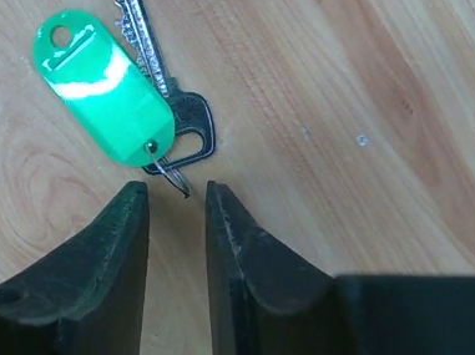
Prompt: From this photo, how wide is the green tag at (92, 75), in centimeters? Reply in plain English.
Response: The estimated width of the green tag at (92, 75) is 2.1 cm.

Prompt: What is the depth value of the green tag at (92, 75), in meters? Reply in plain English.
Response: Measured from the camera, the green tag at (92, 75) is 0.142 m away.

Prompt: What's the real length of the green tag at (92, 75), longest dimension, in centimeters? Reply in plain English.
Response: The overall length of the green tag at (92, 75) works out to 4.9 cm.

